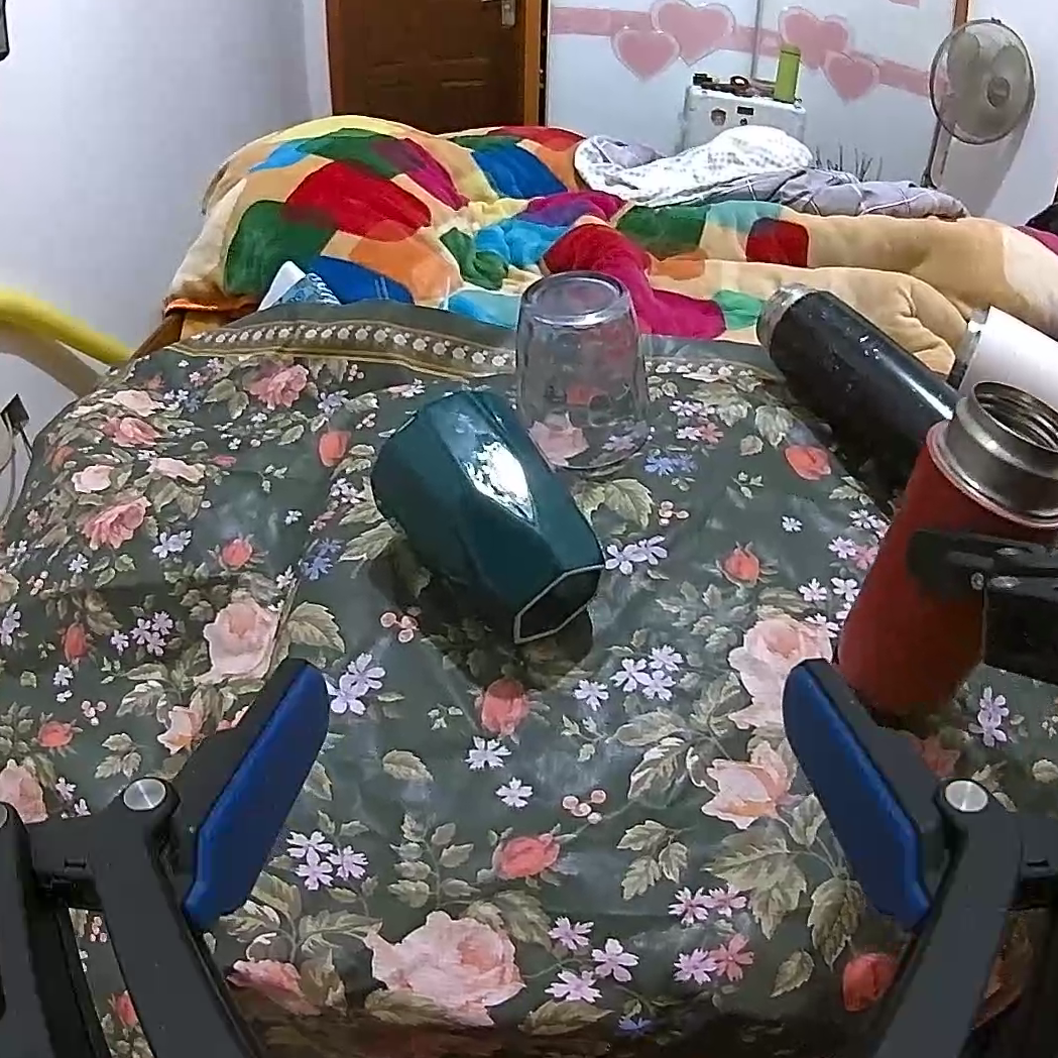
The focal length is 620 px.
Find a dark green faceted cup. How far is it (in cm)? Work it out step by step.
Position in the image: (462, 479)
Opposite edges: (416, 413), (559, 628)
Size in the image = √((559 − 416)² + (628 − 413)²) = 258 px
Real size ≈ 10.0 cm
Distance from the camera = focal length × real size / size in the image = 620 × 10.0 / 258 = 24.0 cm
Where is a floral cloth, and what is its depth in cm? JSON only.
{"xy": [557, 879], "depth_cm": 17.6}
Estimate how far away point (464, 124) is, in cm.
230.6
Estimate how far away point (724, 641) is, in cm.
24.4
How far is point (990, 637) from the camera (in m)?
0.115
